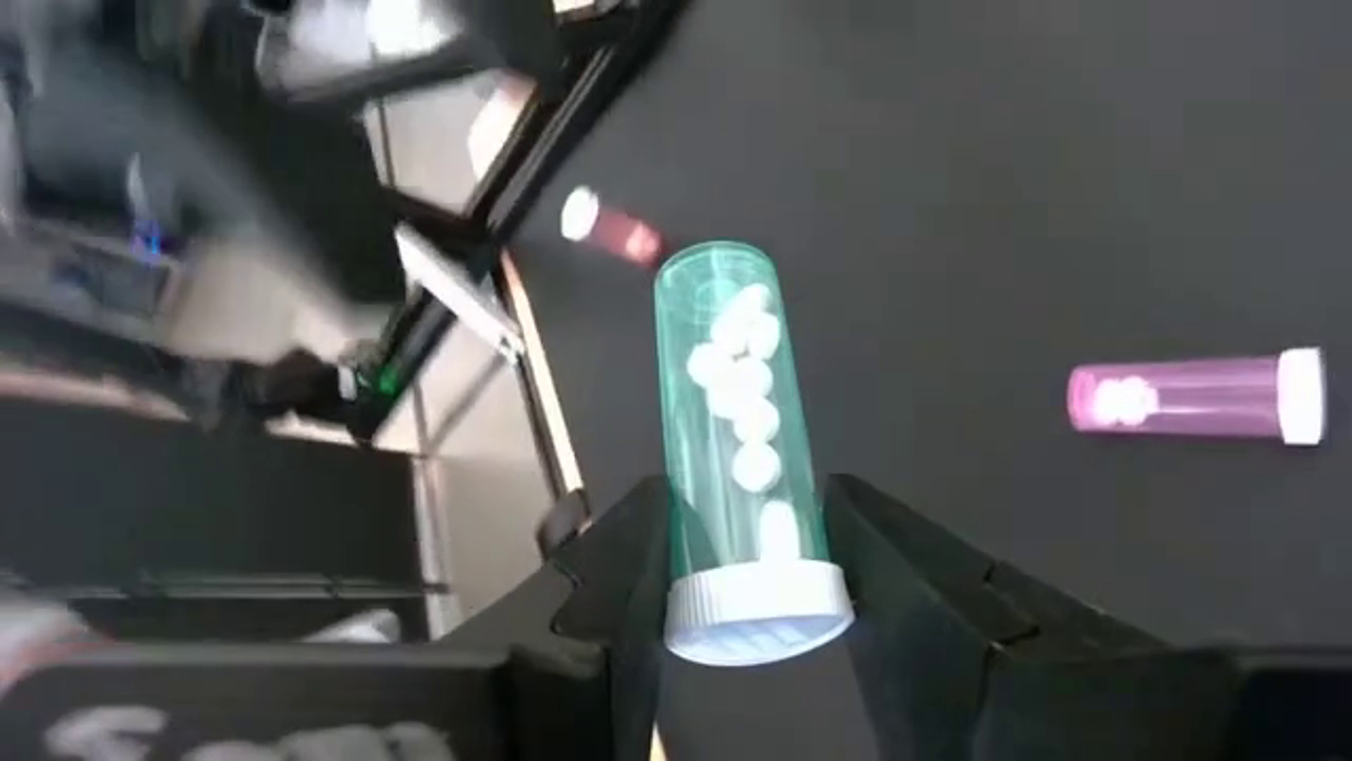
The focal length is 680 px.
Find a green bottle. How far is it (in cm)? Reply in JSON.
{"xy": [757, 601], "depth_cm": 8.8}
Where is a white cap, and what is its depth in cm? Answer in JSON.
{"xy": [1302, 360], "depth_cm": 19.1}
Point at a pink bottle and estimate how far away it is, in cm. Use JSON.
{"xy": [1251, 398], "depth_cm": 19.9}
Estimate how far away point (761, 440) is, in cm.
10.1
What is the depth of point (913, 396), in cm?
29.6
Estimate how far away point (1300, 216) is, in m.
0.212
